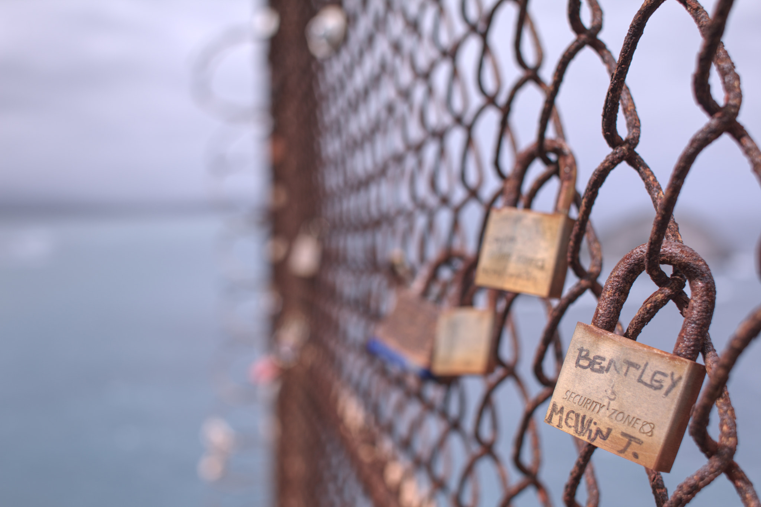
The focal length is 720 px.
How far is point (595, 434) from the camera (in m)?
0.21
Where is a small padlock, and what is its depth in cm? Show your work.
Position in the image: (635, 372)
Edge pixels: (606, 449), (679, 244)
Size in pixels = √((679 − 606)² + (449 − 244)²) = 218 px
Real size ≈ 6.3 cm
Distance = focal length × real size ÷ size in pixels = 720 × 6.3 ÷ 218 = 20.8 cm
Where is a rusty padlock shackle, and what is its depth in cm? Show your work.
Position in the image: (694, 308)
Edge pixels: (606, 280), (712, 306)
Size in pixels = √((712 − 606)² + (306 − 280)²) = 109 px
Real size ≈ 3.2 cm
Distance = focal length × real size ÷ size in pixels = 720 × 3.2 ÷ 109 = 21.1 cm
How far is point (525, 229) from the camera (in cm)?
27.4
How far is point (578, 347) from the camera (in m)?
0.22
